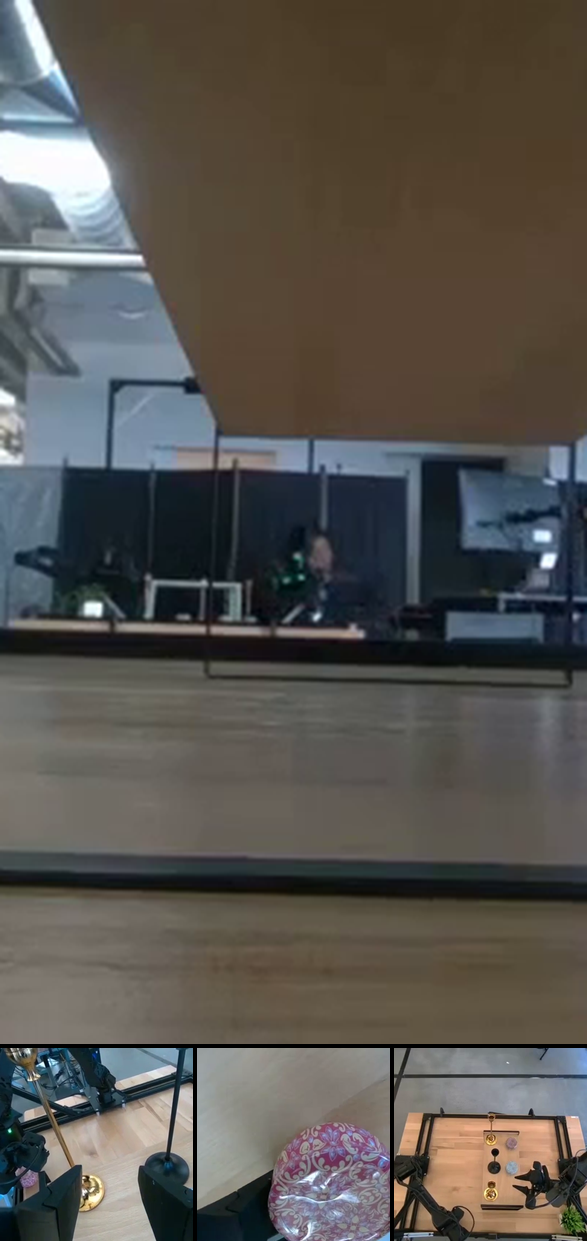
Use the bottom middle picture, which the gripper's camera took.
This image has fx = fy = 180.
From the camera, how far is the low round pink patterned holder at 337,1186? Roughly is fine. 0.07 meters
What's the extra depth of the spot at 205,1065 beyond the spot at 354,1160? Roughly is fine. 0.02 meters
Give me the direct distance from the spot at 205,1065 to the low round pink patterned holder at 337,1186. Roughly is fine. 0.08 meters
